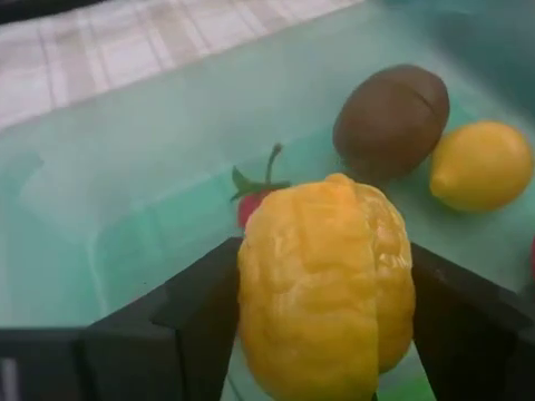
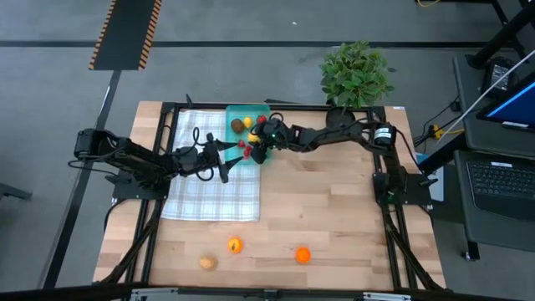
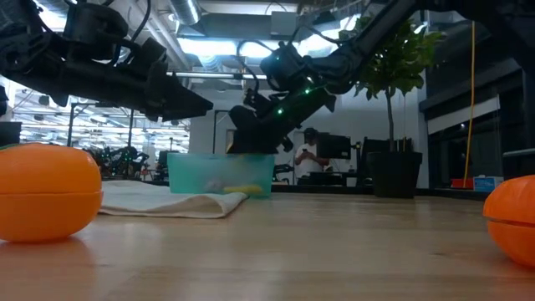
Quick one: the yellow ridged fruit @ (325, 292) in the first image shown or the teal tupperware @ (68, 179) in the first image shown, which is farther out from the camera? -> teal tupperware
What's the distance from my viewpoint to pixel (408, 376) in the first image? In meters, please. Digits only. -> 0.148
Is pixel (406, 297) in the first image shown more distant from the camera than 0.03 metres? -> yes
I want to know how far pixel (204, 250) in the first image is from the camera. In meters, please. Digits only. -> 0.188
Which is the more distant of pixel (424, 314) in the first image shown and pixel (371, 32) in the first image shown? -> pixel (371, 32) in the first image shown
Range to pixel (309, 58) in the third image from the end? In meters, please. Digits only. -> 0.188
